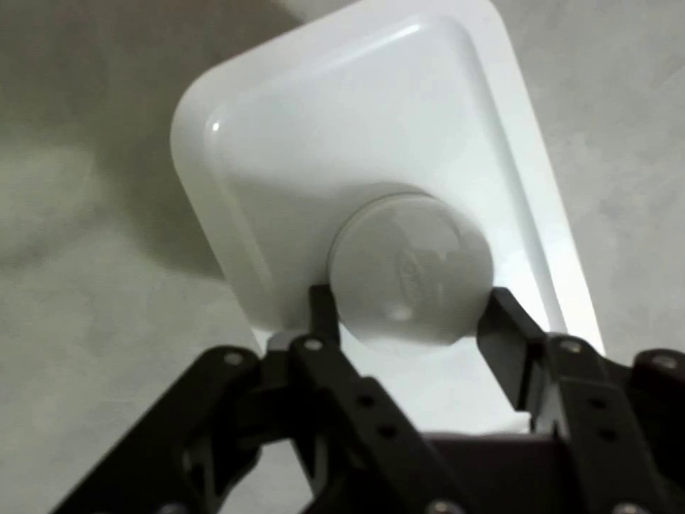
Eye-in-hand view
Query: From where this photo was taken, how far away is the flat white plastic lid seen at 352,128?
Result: 15.4 cm
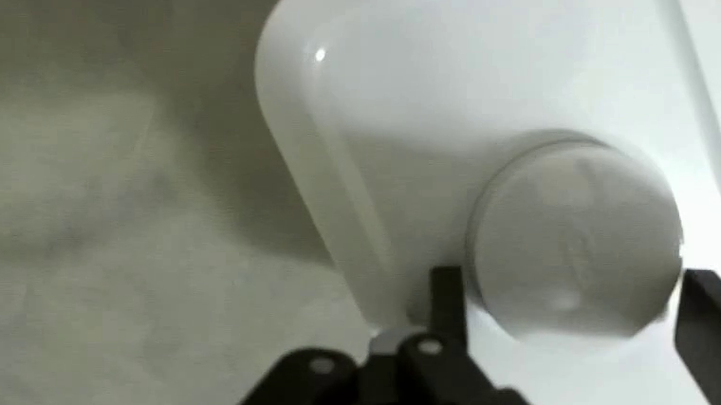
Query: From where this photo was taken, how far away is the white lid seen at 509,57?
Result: 15.6 cm
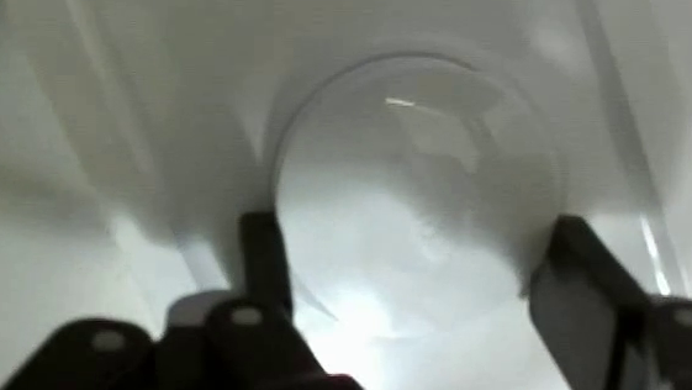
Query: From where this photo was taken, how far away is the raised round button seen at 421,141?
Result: 16.7 cm
